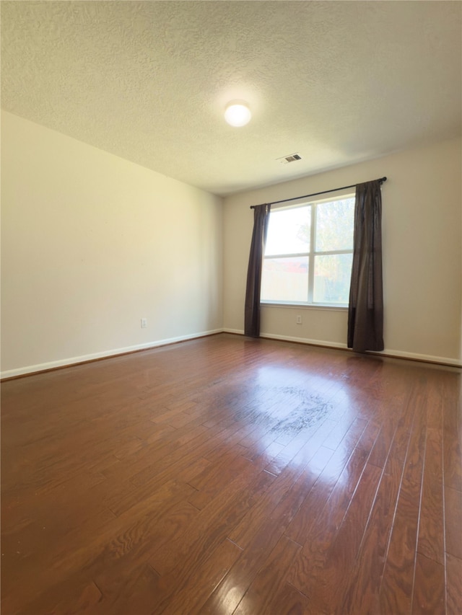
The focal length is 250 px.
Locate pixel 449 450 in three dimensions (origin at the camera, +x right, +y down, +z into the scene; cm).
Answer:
(131, 86, 150)

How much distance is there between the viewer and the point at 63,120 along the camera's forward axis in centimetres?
259

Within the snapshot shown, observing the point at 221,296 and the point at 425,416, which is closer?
the point at 425,416

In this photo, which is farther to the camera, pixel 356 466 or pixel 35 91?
pixel 35 91

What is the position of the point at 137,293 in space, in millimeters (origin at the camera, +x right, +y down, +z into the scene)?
(-1369, -201, 3682)

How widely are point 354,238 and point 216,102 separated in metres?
2.40

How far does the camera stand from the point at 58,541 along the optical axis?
3.10ft

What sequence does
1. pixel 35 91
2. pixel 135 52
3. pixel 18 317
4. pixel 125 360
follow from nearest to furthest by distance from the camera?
pixel 135 52 < pixel 35 91 < pixel 18 317 < pixel 125 360

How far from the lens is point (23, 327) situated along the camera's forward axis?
8.66ft

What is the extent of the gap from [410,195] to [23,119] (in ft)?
14.7

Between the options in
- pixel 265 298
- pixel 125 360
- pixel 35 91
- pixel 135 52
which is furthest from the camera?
pixel 265 298

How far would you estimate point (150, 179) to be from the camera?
147 inches

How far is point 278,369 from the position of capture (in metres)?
2.96

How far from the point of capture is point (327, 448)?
1518 mm

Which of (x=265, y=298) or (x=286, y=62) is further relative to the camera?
(x=265, y=298)

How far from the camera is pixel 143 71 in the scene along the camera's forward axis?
2.00 m

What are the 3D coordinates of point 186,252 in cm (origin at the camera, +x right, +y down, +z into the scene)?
(-77, -95, 437)

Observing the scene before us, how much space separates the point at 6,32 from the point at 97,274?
6.90 feet

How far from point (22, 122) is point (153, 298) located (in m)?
2.39

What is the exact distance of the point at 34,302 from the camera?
8.87 feet

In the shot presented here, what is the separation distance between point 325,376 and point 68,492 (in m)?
2.37

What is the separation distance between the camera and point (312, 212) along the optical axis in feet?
13.3

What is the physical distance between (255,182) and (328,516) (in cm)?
442
